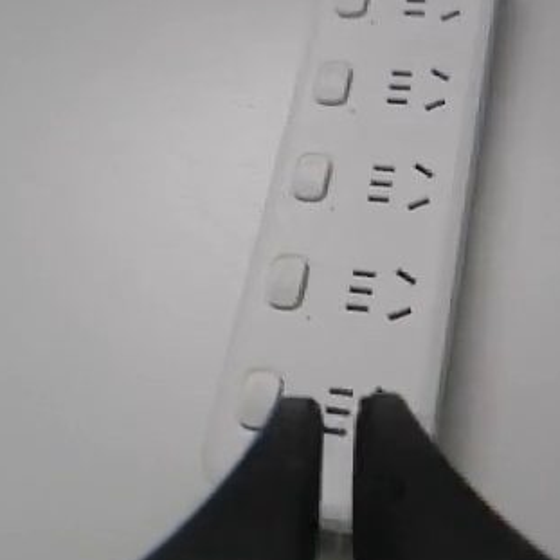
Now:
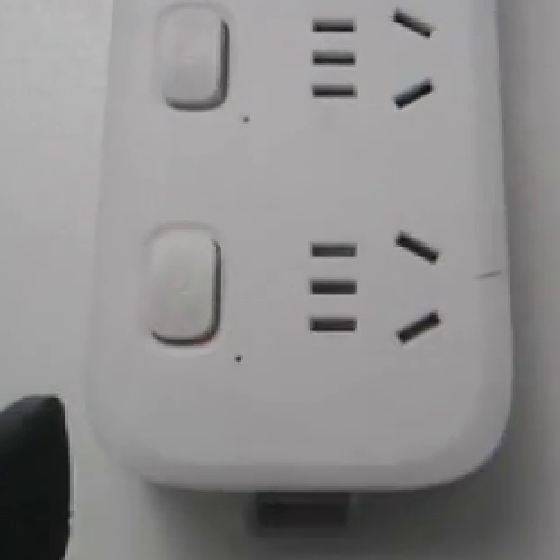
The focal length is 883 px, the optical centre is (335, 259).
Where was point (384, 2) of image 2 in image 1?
[411, 159]
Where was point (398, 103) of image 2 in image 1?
[410, 207]
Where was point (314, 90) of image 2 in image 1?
[368, 197]
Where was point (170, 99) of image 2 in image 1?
[297, 195]
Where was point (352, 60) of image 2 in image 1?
[390, 185]
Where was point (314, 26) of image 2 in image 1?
[374, 167]
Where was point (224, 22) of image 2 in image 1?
[330, 163]
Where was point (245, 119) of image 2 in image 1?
[332, 209]
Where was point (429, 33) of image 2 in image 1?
[431, 175]
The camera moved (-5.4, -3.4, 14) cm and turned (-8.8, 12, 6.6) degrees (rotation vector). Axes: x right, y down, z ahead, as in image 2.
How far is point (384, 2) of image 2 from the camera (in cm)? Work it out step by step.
Same point in image 1: (411, 159)
Lens distortion: small
Corrected for the turn = (411, 159) rotated by (8.8, -12, -6.6) degrees = (204, 19)
Disparity in x = 204 - 384 = -180 px
Pixels from centre = 204 - 335 = -131 px
Depth = (focal length * move right - pixels from centre * move ahead) / disparity = (883 * (-5.4) - (-131) * 14) / (-180) = (-4768.2 - (-1834)) / (-180) = -2934.2 / (-180) = 16.3 cm
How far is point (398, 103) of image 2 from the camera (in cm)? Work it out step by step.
Same point in image 1: (410, 207)
Lens distortion: small
Corrected for the turn = (410, 207) rotated by (8.8, -12, -6.6) degrees = (209, 70)
Disparity in x = 209 - 398 = -189 px
Pixels from centre = 209 - 335 = -126 px
Depth = (focal length * move right - pixels from centre * move ahead) / disparity = (883 * (-5.4) - (-126) * 14) / (-189) = (-4768.2 - (-1764)) / (-189) = -3004.2 / (-189) = 15.9 cm
